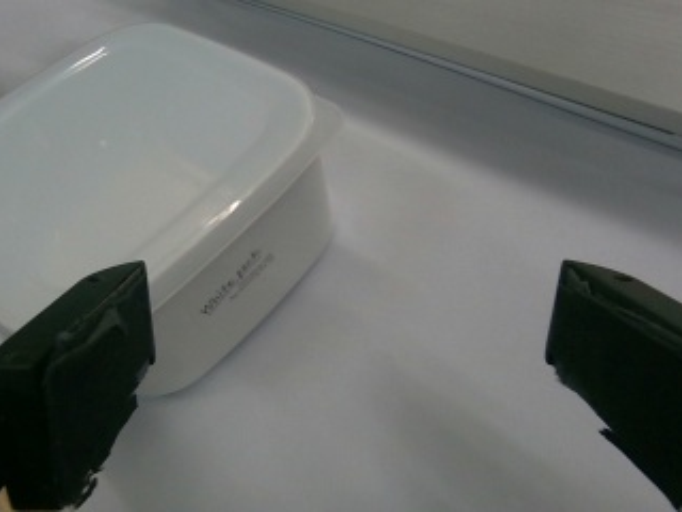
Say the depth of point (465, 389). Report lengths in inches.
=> 5.9 inches.
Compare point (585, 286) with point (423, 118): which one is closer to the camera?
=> Point (585, 286).
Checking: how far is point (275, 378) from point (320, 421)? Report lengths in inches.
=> 0.9 inches.
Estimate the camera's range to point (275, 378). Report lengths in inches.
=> 6.4 inches.
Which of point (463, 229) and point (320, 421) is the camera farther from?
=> Point (463, 229).
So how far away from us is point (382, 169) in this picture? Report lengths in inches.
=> 8.2 inches.
